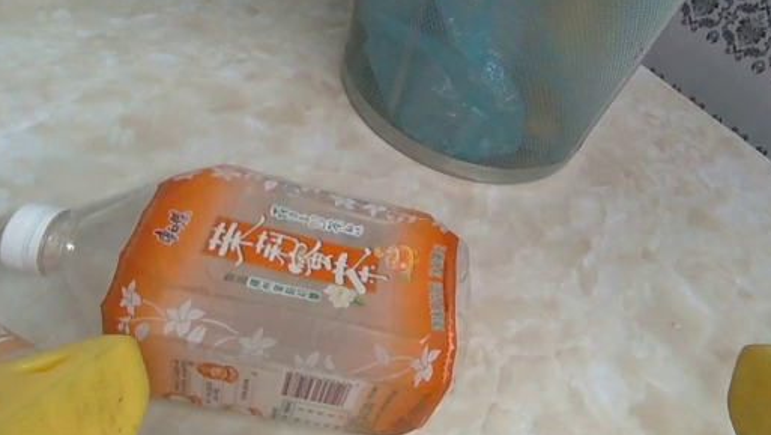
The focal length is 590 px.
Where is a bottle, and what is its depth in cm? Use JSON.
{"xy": [274, 297], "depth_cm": 23.4}
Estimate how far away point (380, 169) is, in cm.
41.9
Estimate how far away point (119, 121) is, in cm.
37.9
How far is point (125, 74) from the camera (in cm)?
41.1
